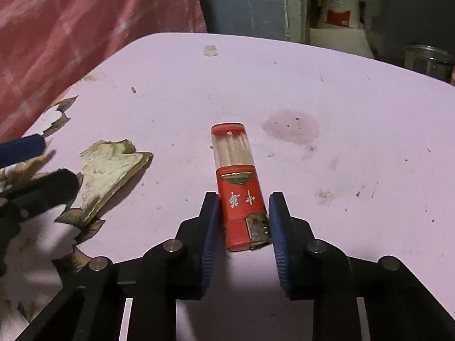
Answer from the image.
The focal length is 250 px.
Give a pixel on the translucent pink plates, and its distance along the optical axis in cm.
not in view
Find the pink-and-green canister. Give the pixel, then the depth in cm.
can't see any pink-and-green canister
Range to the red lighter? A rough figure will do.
12 centimetres
